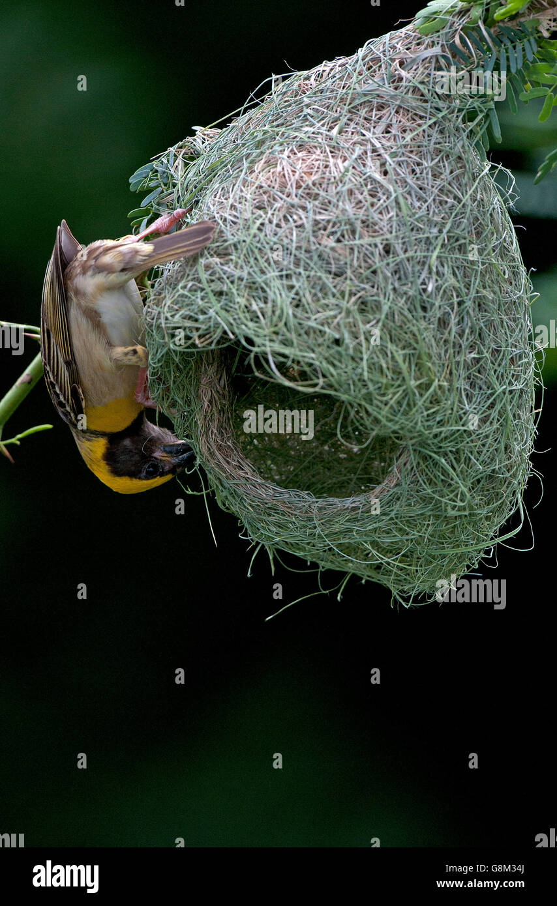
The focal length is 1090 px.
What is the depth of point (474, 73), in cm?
35.4
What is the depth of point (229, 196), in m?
0.357
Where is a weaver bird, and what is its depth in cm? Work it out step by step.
Position in the image: (109, 350)
Edges: (104, 239), (114, 489)
Size in the image = √((114 - 104)² + (489 - 239)²) = 250 px
True size ≈ 9.3 cm
Depth = focal length · true size / size in the image = 1090 · 9.3 / 250 = 40.5 cm
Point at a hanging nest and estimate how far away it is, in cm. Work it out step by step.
Position in the image: (355, 322)
Edges: (327, 63), (400, 598)
Size in the image = √((400 - 327)² + (598 - 63)²) = 540 px
True size ≈ 17.7 cm
Depth = focal length · true size / size in the image = 1090 · 17.7 / 540 = 35.7 cm
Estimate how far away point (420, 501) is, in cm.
36.6
